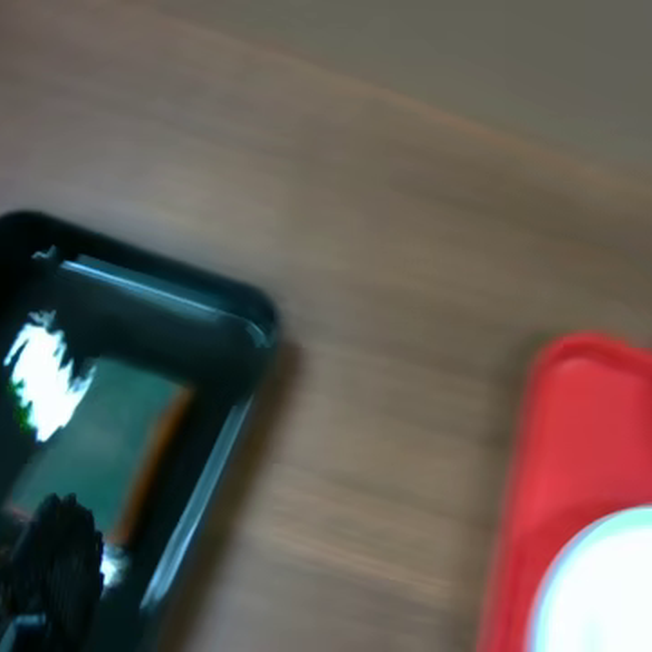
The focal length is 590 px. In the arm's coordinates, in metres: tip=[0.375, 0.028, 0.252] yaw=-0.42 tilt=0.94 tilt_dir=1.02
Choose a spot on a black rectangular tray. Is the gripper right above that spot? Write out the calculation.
Black rectangular tray: pixel (84, 326)
Going straight down, the gripper lands at: (300, 602)
Gap right in the image ≈ -0.149 m
Gap up in the image ≈ 0.156 m
Image right, in the arm's axes = (cos(yaw), sin(yaw)) = (cos(-0.42), sin(-0.42)) = (0.913, -0.408)
Image up, in the arm's axes = (-sin(yaw), cos(yaw)) = (0.408, 0.913)
Move = gap right × image right + gap up × image up = -0.149 × (0.913, -0.408) + 0.156 × (0.408, 0.913) = (-0.072, 0.203) m
New position = tip + move = (0.375, 0.028) + (-0.072, 0.203) = (0.303, 0.231) m
Length of the move = √((-0.072)² + 0.203²) = 0.215 m
Lined up (within 0.02 m)? 0.215 ≥ 0.02, so no
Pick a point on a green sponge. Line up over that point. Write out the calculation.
Green sponge: pixel (102, 426)
Going straight down, the gripper lands at: (300, 602)
Gap right in the image ≈ -0.115 m
Gap up in the image ≈ 0.082 m
Image right, in the arm's axes = (cos(yaw), sin(yaw)) = (cos(-0.42), sin(-0.42)) = (0.913, -0.408)
Image up, in the arm's axes = (-sin(yaw), cos(yaw)) = (0.408, 0.913)
Move = gap right × image right + gap up × image up = -0.115 × (0.913, -0.408) + 0.082 × (0.408, 0.913) = (-0.072, 0.122) m
New position = tip + move = (0.375, 0.028) + (-0.072, 0.122) = (0.303, 0.150) m
Length of the move = √((-0.072)² + 0.122²) = 0.142 m
Already lined up (within 0.02 m)? 0.142 ≥ 0.02, so no
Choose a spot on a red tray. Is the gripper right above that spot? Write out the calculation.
Red tray: pixel (544, 473)
Going straight down, the gripper lands at: (300, 602)
Gap right in the image ≈ 0.150 m
Gap up in the image ≈ 0.078 m
Image right, in the arm's axes = (cos(yaw), sin(yaw)) = (cos(-0.42), sin(-0.42)) = (0.913, -0.408)
Image up, in the arm's axes = (-sin(yaw), cos(yaw)) = (0.408, 0.913)
Move = gap right × image right + gap up × image up = 0.150 × (0.913, -0.408) + 0.078 × (0.408, 0.913) = (0.169, 0.010) m
New position = tip + move = (0.375, 0.028) + (0.169, 0.010) = (0.544, 0.038) m
Length of the move = √(0.169² + 0.010²) = 0.169 m
Lined up (within 0.02 m)? 0.169 ≥ 0.02, so no
